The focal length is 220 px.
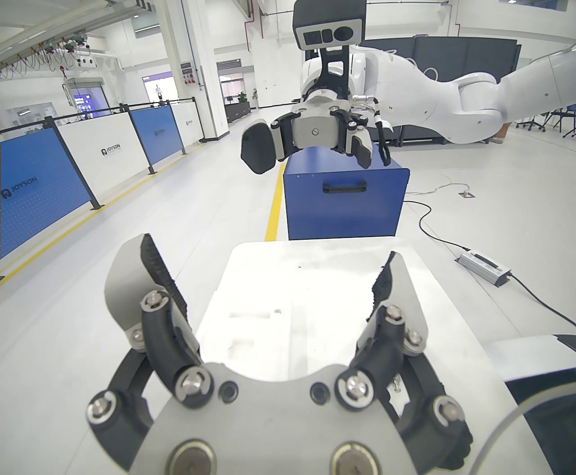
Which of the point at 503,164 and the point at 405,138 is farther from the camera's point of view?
the point at 405,138

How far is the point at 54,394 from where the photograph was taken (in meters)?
0.940

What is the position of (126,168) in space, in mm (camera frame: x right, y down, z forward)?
(-2517, -1235, 3536)

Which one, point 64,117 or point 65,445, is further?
point 64,117

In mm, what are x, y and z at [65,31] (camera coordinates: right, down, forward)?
(-5041, -5022, 4361)

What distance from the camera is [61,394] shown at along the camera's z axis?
0.942 m

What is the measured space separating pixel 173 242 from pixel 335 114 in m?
2.043

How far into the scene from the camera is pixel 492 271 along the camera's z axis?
1228 millimetres

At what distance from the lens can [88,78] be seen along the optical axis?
5.218 m

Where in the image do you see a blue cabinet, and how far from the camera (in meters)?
(347, 201), 0.736 meters

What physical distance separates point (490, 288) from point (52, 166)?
429.8cm

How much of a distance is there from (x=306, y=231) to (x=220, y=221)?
5.190ft

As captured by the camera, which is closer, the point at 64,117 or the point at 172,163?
the point at 64,117

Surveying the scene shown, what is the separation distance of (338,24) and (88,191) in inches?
150.09

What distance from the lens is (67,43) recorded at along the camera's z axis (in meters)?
4.670

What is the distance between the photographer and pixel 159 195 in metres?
3.090

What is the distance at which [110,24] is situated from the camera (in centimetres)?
454.8

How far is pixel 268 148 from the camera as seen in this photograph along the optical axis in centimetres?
25.3
